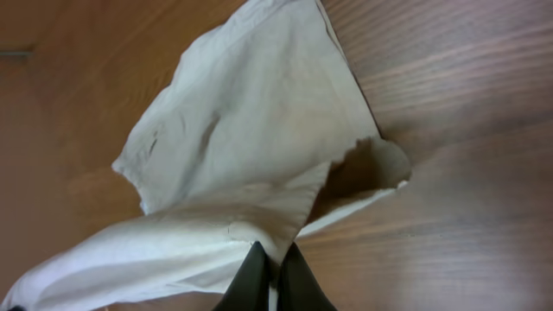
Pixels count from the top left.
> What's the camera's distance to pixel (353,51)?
30.0 cm
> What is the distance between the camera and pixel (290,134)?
36.5 cm
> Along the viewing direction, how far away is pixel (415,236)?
30.6 cm
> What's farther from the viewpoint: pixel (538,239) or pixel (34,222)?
Pixel (34,222)
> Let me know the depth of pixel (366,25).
28.8 cm
